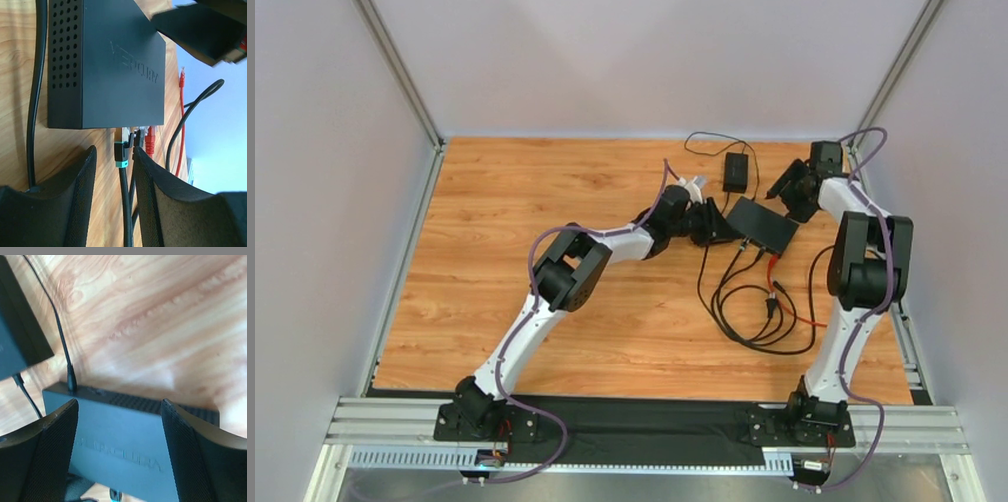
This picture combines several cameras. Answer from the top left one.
Input: how much further forward from the fingertips to the red plug seen at (149, 140)
1. 60 millimetres 2. 107 millimetres
Output: 1.
Input: how much further forward from the fingertips to the switch seen at (102, 67)
1. 23 millimetres 2. 12 millimetres
Output: 1.
Input: lateral offset of the switch seen at (102, 67) from the gripper fingers in millimetres?
Output: Left by 7 millimetres
Input: how much to nudge the hand left or right for the red plug seen at (149, 140)
1. right by 41 millimetres 2. left by 41 millimetres
Output: 1.
